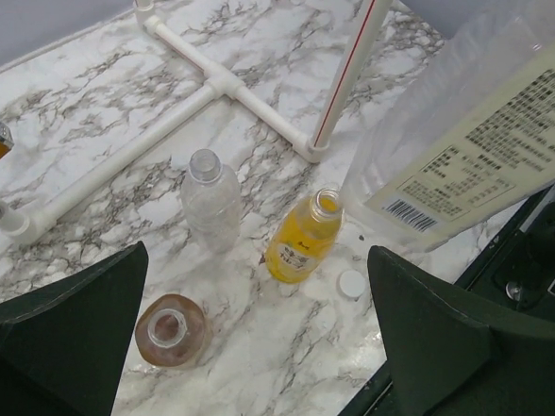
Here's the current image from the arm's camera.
Can you tell how far the surface at (396, 66) is from the camera? -> Approximately 69.8 cm
Estimate the extra distance from the camera to the surface at (269, 169) compared with the surface at (99, 325). -> Approximately 46.8 cm
Need the closer of the surface at (295, 384) and the surface at (303, 191) to the camera. -> The surface at (295, 384)
What's the z-distance of the surface at (341, 379) from the camera? -> Approximately 47.5 cm
